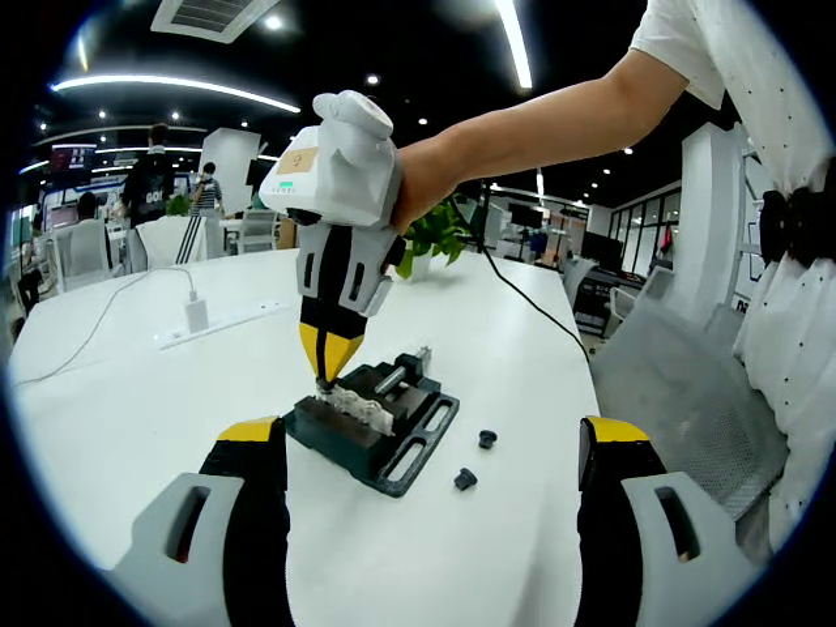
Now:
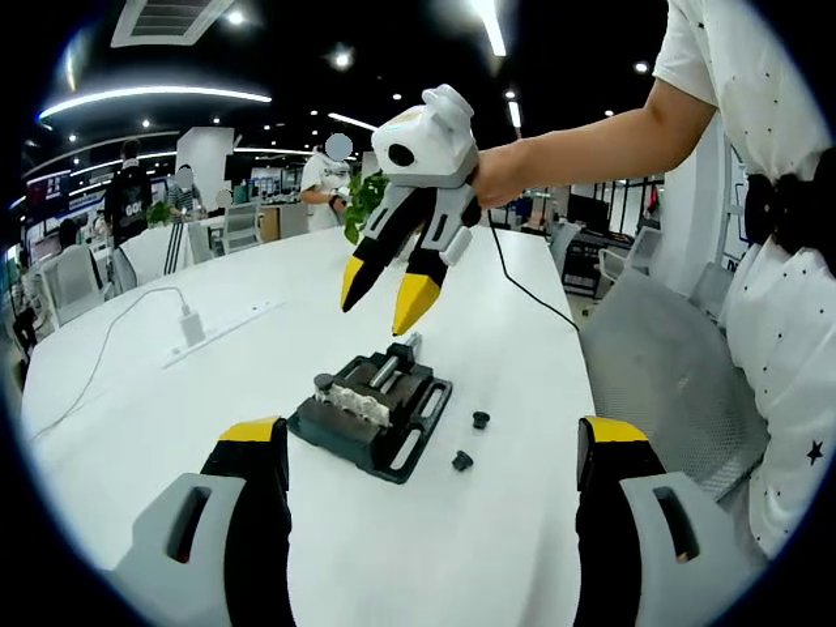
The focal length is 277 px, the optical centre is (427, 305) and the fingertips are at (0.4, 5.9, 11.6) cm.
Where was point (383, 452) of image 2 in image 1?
[381, 461]
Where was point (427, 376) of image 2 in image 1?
[434, 391]
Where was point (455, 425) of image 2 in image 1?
[459, 442]
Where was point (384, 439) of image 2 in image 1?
[384, 448]
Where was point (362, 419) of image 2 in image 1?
[362, 424]
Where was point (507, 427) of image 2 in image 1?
[513, 448]
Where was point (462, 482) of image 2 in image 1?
[464, 501]
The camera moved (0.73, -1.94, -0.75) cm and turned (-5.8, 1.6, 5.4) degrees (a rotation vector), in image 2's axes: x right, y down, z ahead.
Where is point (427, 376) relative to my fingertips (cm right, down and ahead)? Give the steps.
Same point in image 1: (434, 391)
Lens distortion: small
Corrected for the turn = (434, 391) rotated by (5.8, -1.6, -5.4) degrees = (433, 360)
Disparity in y = 360 − 376 = -16 px
Pixels from centre = 360 − 305 = 55 px
Depth = (focal length × move down − pixels from centre × move ahead) ÷ disparity = (277 × (-1.94) − 55 × (-0.75)) ÷ (-16) = (-537.38 − (-41.25)) ÷ (-16) = -496.13 ÷ (-16) = 31.0 cm
Right of the camera ≈ 0.0 cm
Down from the camera ≈ 8.3 cm
Offset = (right, down, depth) − fingertips = (0.0, 8.3, 31.0) − (0.4, 5.9, 11.6) = (-0.4, 2.4, 19.4) cm
Between the fingers? no
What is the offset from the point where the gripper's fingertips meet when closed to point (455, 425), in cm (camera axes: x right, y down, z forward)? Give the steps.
Same point in image 1: (459, 442)
Lens distortion: too large to triangulate
Estimated depth ≈ 27.0 cm
Right of the camera ≈ 2.9 cm
Down from the camera ≈ 12.6 cm
Offset = (right, down, depth) − fingertips = (2.9, 12.6, 27.0) − (0.4, 5.9, 11.6) = (2.5, 6.7, 15.4) cm
Between the fingers? no
